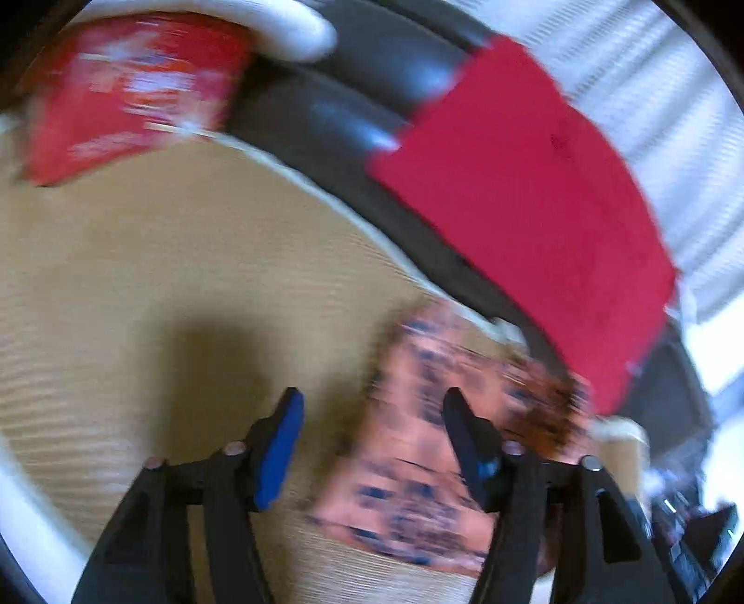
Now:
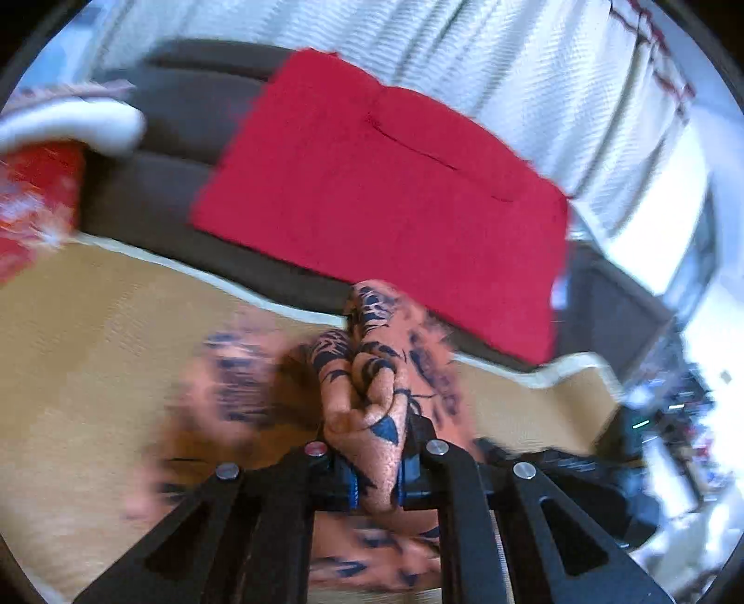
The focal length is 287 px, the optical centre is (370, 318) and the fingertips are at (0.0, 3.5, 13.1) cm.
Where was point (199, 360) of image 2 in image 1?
[399, 347]
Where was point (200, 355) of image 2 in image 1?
[398, 339]
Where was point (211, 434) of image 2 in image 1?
[403, 428]
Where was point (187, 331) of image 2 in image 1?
[368, 299]
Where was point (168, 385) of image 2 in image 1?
[355, 357]
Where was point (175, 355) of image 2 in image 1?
[359, 324]
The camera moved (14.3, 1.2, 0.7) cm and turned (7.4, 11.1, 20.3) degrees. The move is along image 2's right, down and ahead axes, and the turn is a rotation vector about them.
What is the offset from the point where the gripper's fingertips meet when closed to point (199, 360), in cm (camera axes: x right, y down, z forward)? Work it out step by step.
Same point in image 1: (399, 347)
Lens distortion: too large to triangulate
Depth by eye ≈ 24.0 cm
Right of the camera ≈ -16.6 cm
Down from the camera ≈ 4.1 cm
From the fingertips = (right, down, depth) − fingertips = (-16.6, 4.1, 24.0) − (0.0, 3.5, 13.1) = (-16.6, 0.6, 10.9) cm
Between the fingers? no
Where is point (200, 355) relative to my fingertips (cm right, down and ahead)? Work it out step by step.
Same point in image 1: (398, 339)
Lens distortion: too large to triangulate
Depth by eye ≈ 24.8 cm
Right of the camera ≈ -17.0 cm
Down from the camera ≈ 3.7 cm
From the fingertips = (right, down, depth) − fingertips = (-17.0, 3.7, 24.8) − (0.0, 3.5, 13.1) = (-17.0, 0.2, 11.7) cm
Between the fingers? no
